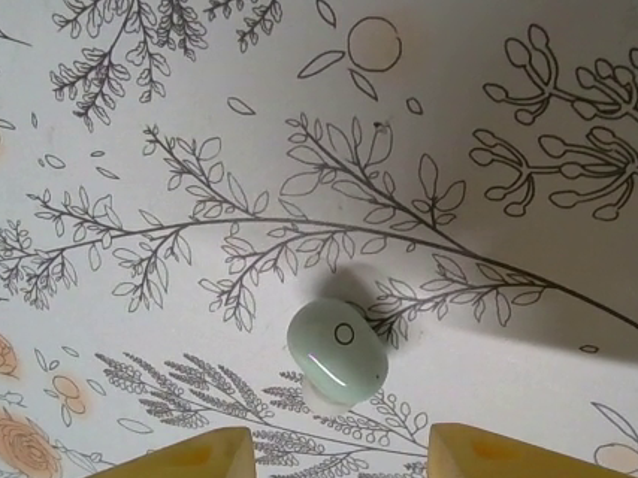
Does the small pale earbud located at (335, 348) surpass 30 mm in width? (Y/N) N
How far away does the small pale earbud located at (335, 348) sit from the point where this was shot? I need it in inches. 4 in, roughly.
